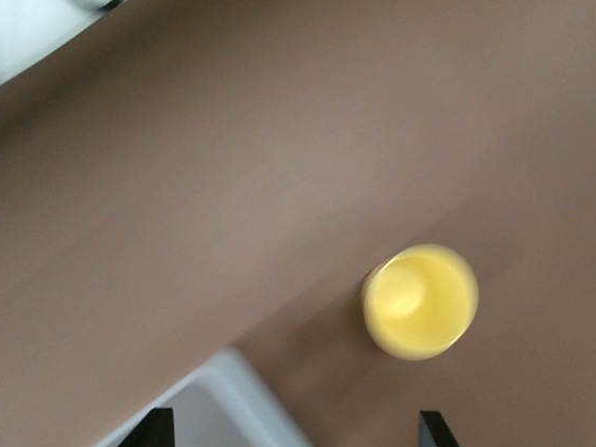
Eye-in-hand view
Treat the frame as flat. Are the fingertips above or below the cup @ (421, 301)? Below.
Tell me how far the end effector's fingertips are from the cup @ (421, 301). 23.4 centimeters.
